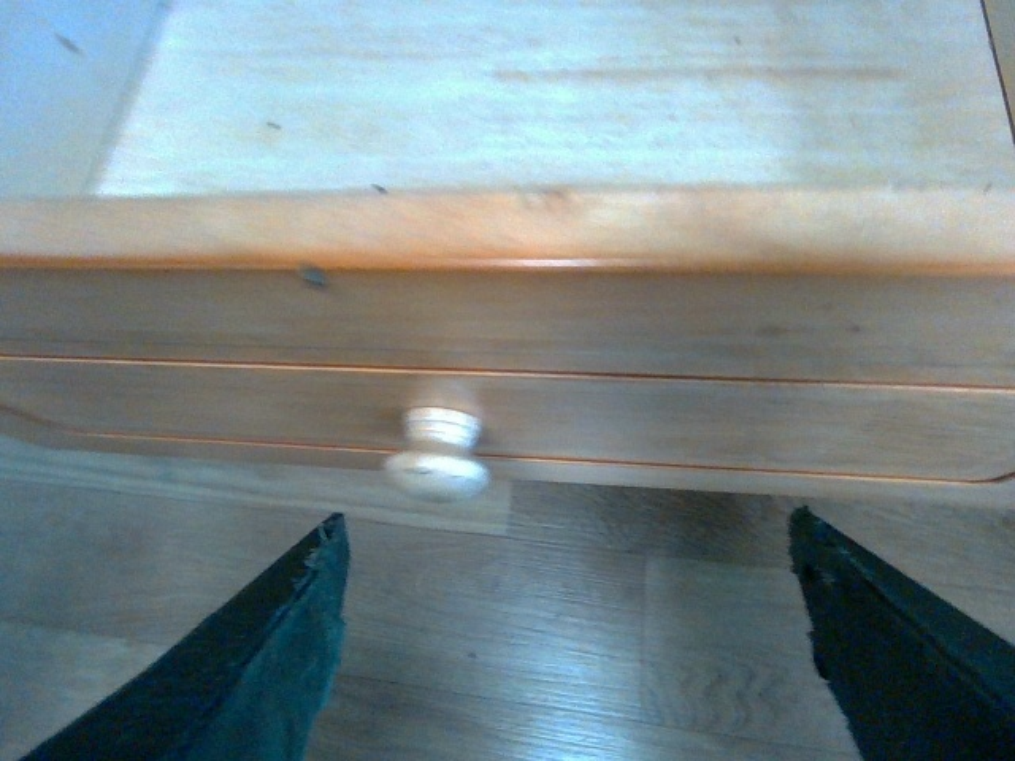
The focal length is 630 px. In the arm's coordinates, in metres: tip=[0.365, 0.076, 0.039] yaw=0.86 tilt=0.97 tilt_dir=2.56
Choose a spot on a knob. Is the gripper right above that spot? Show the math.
Knob: at (440, 452)
Where the gripper would land: (612, 647)
Gap right in the image ≈ -0.031 m
Gap up in the image ≈ 0.026 m
Image right, in the arm's axes = (cos(yaw), sin(yaw)) = (cos(0.86), sin(0.86)) = (0.652, 0.758)
Image up, in the arm's axes = (-sin(yaw), cos(yaw)) = (-0.758, 0.652)
Move = gap right * image right + gap up * image up = -0.031 * (0.652, 0.758) + 0.026 * (-0.758, 0.652) = (-0.040, -0.007) m
Target = tip + move = (0.365, 0.076) + (-0.040, -0.007) = (0.325, 0.069) m
Distance to move = sqrt((-0.040)^2 + (-0.007)^2) = 0.041 m
Lined up (within 0.02 m)? 0.041 >= 0.02, so no
